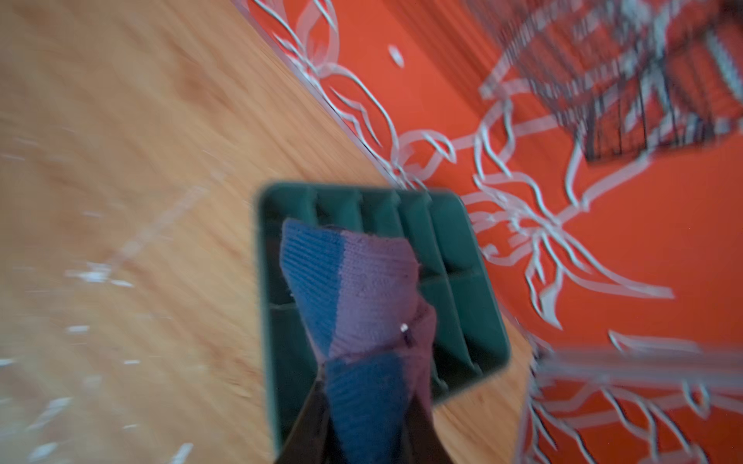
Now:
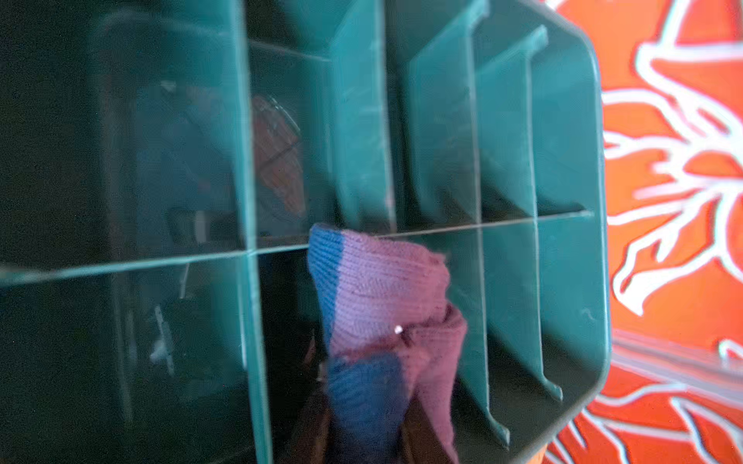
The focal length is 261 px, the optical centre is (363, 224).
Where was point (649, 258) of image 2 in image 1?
[538, 282]
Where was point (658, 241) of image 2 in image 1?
[536, 270]
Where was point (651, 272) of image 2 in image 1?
[544, 290]
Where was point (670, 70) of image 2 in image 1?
[488, 184]
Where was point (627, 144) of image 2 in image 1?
[491, 217]
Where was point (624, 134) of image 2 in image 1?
[487, 213]
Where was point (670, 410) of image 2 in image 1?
[602, 397]
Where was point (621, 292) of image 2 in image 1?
[540, 311]
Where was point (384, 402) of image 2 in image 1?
on the gripper
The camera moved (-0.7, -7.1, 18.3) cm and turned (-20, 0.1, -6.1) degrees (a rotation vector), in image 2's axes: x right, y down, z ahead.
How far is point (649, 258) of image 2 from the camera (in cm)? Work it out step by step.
Match in image 1: (538, 282)
Lens distortion: small
Corrected for the turn = (538, 282) rotated by (20, -0.1, 6.1) degrees = (530, 208)
Disparity in x = 530 - 649 = -119 px
Pixels from centre = 530 - 363 = 167 px
Depth = (focal length * move right - pixels from centre * move ahead) / disparity = (261 * (-0.7) - 167 * 18.3) / (-119) = (-182.7 - 3056.1) / (-119) = -3238.8 / (-119) = 27.2 cm
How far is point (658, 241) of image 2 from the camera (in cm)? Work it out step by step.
Match in image 1: (536, 270)
Lens distortion: small
Corrected for the turn = (536, 270) rotated by (20, -0.1, 6.1) degrees = (532, 196)
Disparity in x = 532 - 658 = -126 px
Pixels from centre = 532 - 363 = 169 px
Depth = (focal length * move right - pixels from centre * move ahead) / disparity = (261 * (-0.7) - 169 * 18.3) / (-126) = (-182.7 - 3092.7) / (-126) = -3275.4 / (-126) = 26.0 cm
